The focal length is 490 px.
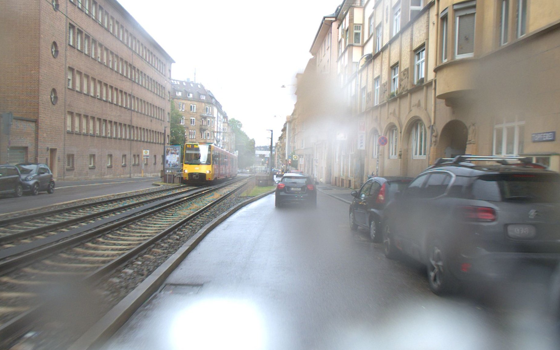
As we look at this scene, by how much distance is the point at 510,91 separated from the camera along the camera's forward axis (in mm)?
14156

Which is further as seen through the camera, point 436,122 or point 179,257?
point 436,122

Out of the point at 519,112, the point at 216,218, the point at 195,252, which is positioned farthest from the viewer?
the point at 216,218

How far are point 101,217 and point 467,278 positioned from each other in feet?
40.5

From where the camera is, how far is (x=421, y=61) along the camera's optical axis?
23.1 meters

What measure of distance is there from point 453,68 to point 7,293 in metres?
14.7

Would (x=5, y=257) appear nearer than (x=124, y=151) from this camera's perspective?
Yes

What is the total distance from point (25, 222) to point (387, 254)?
9984 millimetres

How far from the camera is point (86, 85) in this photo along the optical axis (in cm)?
4389

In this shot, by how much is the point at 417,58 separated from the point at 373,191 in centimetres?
1379

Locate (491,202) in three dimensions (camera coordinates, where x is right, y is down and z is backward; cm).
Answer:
(251, 31, -584)

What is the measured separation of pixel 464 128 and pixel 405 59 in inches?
306

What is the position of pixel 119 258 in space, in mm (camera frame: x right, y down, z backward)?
(-2902, 1436, -8957)

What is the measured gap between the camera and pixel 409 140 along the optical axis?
2474cm

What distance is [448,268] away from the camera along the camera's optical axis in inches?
242

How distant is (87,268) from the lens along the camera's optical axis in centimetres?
812

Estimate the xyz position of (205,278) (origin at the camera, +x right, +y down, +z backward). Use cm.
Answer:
(-107, 141, -710)

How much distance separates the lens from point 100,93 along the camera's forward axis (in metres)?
47.5

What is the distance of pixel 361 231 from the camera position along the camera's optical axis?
13.1 meters

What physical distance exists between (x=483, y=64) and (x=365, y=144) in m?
18.0

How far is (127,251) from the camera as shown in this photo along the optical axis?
9.47 meters

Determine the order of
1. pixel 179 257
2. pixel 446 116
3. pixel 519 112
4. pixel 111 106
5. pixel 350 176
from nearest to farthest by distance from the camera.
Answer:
pixel 179 257
pixel 519 112
pixel 446 116
pixel 350 176
pixel 111 106

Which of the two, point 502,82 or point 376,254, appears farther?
point 502,82
